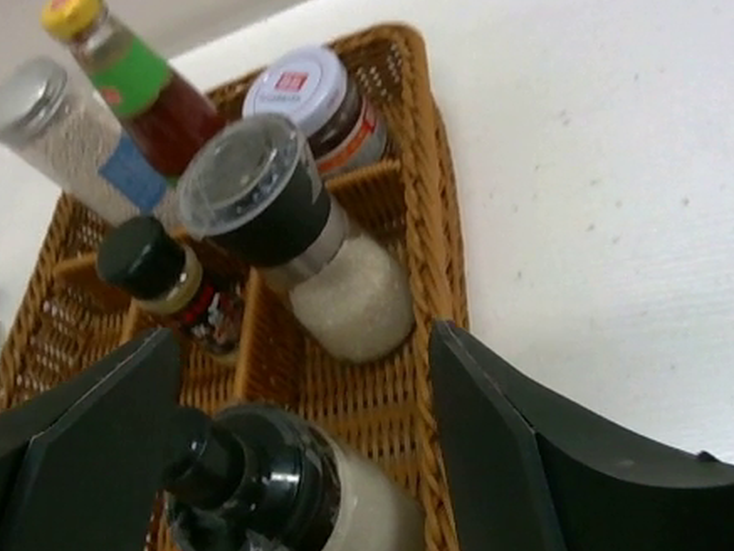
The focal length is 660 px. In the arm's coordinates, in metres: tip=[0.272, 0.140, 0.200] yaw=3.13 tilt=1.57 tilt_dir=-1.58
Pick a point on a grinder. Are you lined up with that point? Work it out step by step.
Grinder: at (289, 508)
Where the gripper would land, going straight down: (526, 549)
Error right in the picture: about -0.042 m
Error up in the picture: about -0.010 m (measured in the arm's xy plane; from this camera angle, the point appears above the landing spot)
Picture right, in the arm's axes = (cos(yaw), sin(yaw)) = (cos(3.13), sin(3.13)) = (-1.000, 0.012)
Picture up, in the arm's axes = (-sin(yaw), cos(yaw)) = (-0.012, -1.000)
Move = error right * picture right + error up * picture up = -0.042 * (-1.000, 0.012) + (-0.010) * (-0.012, -1.000) = (0.042, 0.009) m
New position = tip + move = (0.272, 0.140) + (0.042, 0.009) = (0.314, 0.149) m
Length of the move = sqrt(0.042^2 + 0.009^2) = 0.043 m
Lined up (within 0.02 m)? 0.043 >= 0.02, so no
